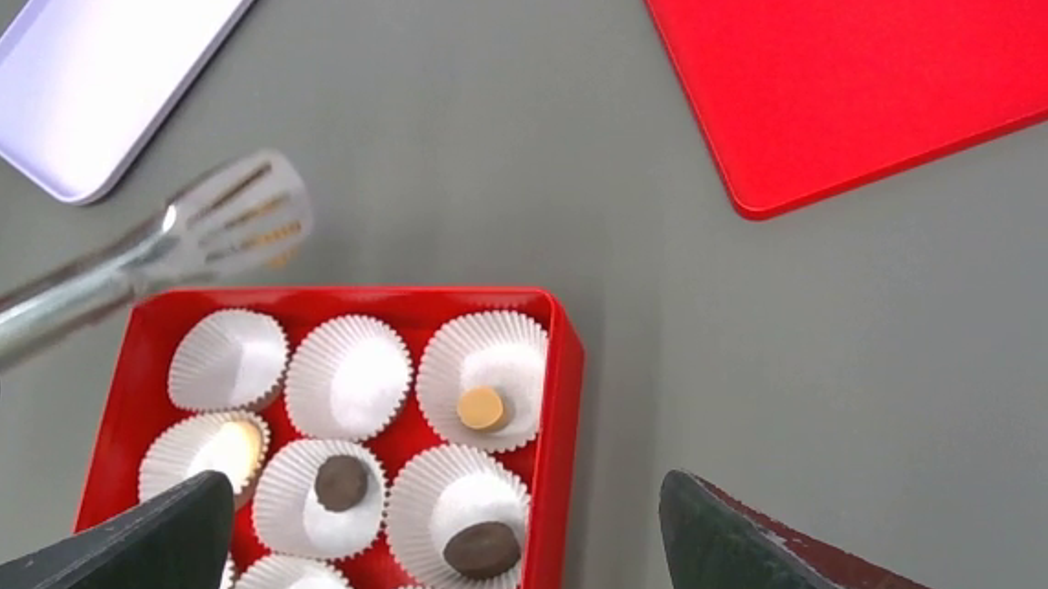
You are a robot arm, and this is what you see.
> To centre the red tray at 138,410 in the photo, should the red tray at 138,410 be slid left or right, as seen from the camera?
Right
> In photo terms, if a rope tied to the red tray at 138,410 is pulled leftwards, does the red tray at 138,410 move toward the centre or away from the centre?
Away from the centre
